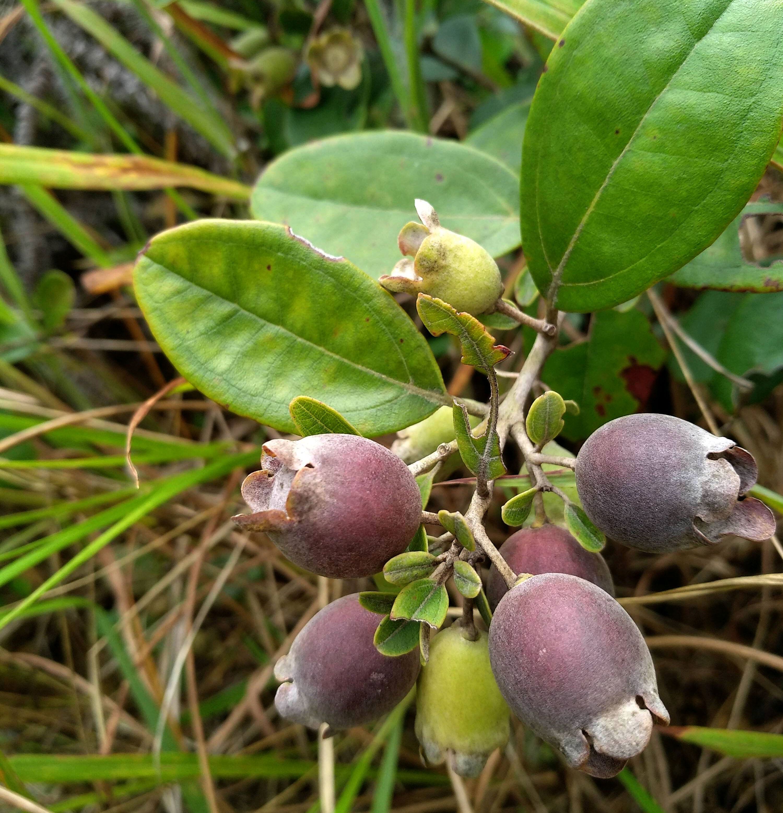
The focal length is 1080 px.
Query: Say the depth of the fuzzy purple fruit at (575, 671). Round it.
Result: roughly 0.09 meters
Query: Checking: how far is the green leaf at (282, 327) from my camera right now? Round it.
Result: roughly 0.11 meters
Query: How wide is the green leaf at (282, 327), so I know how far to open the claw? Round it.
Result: roughly 0.02 meters
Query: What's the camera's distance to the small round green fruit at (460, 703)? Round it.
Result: roughly 0.10 meters
